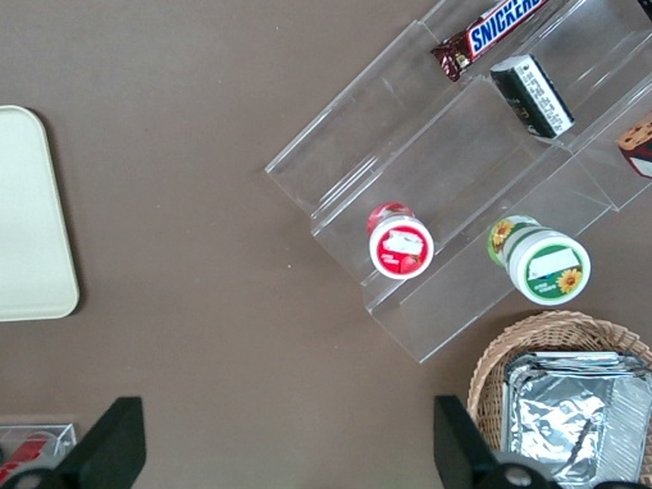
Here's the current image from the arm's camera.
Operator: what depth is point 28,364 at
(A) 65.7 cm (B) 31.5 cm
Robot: (A) 65.7 cm
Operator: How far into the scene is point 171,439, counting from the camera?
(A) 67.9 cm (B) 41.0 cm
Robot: (A) 67.9 cm
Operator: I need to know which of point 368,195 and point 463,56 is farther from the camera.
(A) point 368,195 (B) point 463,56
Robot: (A) point 368,195
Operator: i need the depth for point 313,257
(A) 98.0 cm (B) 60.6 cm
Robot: (B) 60.6 cm
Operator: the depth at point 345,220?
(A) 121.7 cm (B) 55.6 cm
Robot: (B) 55.6 cm
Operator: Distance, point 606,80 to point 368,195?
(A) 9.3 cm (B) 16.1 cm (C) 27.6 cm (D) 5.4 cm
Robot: (C) 27.6 cm
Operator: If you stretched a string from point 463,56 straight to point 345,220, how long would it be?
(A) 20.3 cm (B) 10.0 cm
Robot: (A) 20.3 cm
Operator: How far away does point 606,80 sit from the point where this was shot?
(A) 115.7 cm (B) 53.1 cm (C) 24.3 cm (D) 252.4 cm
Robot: (B) 53.1 cm
